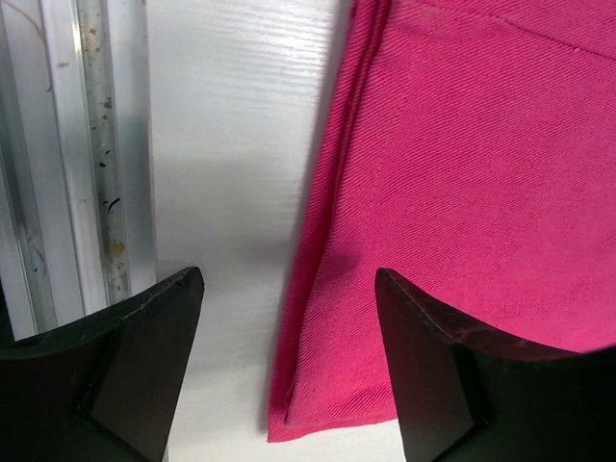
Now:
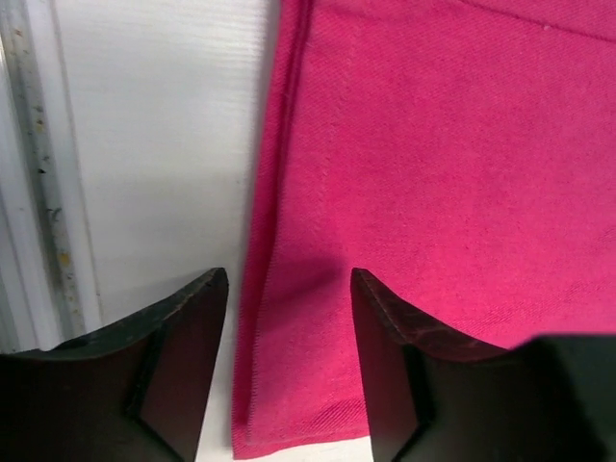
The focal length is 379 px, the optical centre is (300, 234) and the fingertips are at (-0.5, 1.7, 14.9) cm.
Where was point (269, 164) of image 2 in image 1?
[328, 166]
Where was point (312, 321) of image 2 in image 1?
[351, 313]
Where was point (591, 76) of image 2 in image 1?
[610, 95]
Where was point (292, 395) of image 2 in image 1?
[328, 381]
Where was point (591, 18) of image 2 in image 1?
[615, 43]
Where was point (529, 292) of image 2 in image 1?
[540, 289]
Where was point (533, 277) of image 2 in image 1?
[544, 276]
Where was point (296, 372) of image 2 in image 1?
[334, 359]
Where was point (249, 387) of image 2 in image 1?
[293, 373]
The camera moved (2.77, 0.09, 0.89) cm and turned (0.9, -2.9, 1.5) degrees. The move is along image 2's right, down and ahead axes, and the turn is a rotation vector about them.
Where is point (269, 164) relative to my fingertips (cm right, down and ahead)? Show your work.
In image 1: (328, 166)
Lens distortion: small
Without the rotation = (328, 166) rotated by (-0.9, 2.9, -1.5) degrees = (346, 171)
Shift in x = 346 - 269 = 77 px
Pixels from centre = 346 - 300 = 46 px
Depth = (focal length * move right - pixels from centre * move ahead) / shift = (379 * 2.77 - 46 * 0.89) / 77 = (1049.83 - 40.94) / 77 = 1008.89 / 77 = 13.1 cm
Right of the camera = (x - centre x) * depth / focal length = (269 - 300) * 13.1 / 379 = -1.1 cm
Down from the camera = (y - centre y) * depth / focal length = (164 - 234) * 13.1 / 379 = -2.4 cm
From the fingertips = (right, down, depth) - fingertips = (-1.1, -2.4, 13.1) - (-0.5, 1.7, 14.9) = (-0.6, -4.1, -1.8) cm
Between the fingers? no
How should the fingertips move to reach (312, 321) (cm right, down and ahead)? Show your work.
In image 1: (351, 313)
Lens distortion: small
Without the rotation = (351, 313) rotated by (-0.9, 2.9, -1.5) degrees = (373, 318)
Shift in x = 373 - 312 = 61 px
Pixels from centre = 373 - 300 = 73 px
Depth = (focal length * move right - pixels from centre * move ahead) / shift = (379 * 2.77 - 73 * 0.89) / 61 = (1049.83 - 64.97) / 61 = 984.86 / 61 = 16.1 cm
Right of the camera = (x - centre x) * depth / focal length = (312 - 300) * 16.1 / 379 = 0.5 cm
Down from the camera = (y - centre y) * depth / focal length = (321 - 234) * 16.1 / 379 = 3.7 cm
From the fingertips = (right, down, depth) - fingertips = (0.5, 3.7, 16.1) - (-0.5, 1.7, 14.9) = (1.0, 2.0, 1.2) cm
Between the fingers? no
